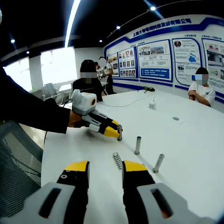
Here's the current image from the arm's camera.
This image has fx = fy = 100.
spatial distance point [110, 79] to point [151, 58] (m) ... 1.29
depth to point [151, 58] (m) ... 2.19
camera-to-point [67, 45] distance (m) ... 3.24
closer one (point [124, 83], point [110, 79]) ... point [110, 79]
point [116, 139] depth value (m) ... 0.33
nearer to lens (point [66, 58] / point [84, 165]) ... point [84, 165]
